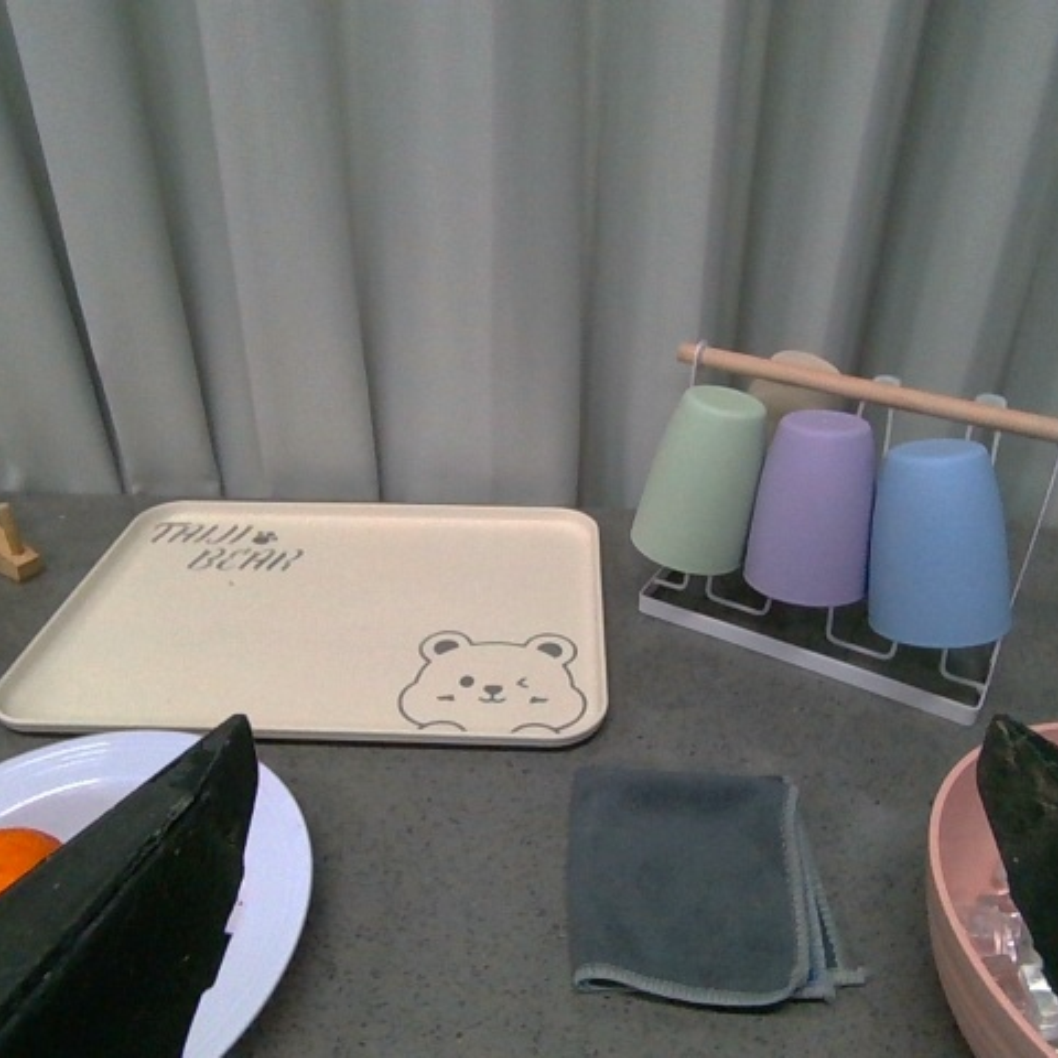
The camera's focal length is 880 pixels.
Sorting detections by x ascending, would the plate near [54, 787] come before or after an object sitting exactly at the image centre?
before

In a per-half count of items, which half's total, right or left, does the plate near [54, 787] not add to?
right

